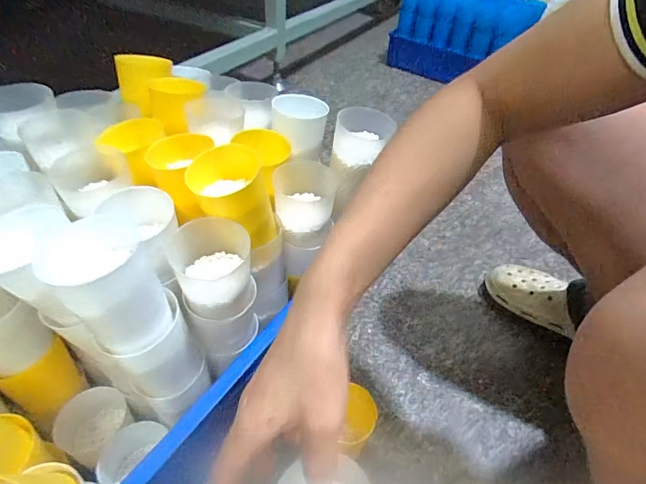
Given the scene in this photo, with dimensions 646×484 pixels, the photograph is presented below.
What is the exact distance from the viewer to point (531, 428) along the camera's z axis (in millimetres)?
512

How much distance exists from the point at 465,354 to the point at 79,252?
1.660 feet

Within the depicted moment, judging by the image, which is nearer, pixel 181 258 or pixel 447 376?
pixel 181 258

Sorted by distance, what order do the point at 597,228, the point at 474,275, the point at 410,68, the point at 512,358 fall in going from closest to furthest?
1. the point at 597,228
2. the point at 512,358
3. the point at 474,275
4. the point at 410,68

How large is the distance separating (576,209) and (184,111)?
422 mm

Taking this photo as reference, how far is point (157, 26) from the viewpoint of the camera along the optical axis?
120.3 centimetres

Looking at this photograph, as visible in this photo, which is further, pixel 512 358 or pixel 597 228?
pixel 512 358

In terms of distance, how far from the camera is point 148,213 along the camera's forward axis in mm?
368

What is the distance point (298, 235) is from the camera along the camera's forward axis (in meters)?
0.410

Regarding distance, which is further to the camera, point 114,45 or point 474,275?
point 114,45

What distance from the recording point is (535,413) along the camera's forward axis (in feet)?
1.724

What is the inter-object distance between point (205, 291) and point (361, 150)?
7.98 inches

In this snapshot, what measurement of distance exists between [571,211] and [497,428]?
0.291m

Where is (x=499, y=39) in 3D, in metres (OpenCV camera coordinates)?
(0.534, -0.615, 1.224)

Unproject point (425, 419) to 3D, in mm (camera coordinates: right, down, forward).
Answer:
(133, 230, 521)

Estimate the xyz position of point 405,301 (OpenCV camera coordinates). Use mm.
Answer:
(134, 97, 655)

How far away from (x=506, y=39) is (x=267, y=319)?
1.225 m

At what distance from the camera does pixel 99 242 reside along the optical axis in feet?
1.181

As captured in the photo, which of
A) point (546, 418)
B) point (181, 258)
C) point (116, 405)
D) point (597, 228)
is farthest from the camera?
point (546, 418)

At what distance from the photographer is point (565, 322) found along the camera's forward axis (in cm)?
58.5

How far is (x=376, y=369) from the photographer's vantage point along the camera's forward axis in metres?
0.568

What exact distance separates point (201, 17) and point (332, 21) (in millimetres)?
444

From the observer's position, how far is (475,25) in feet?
3.813
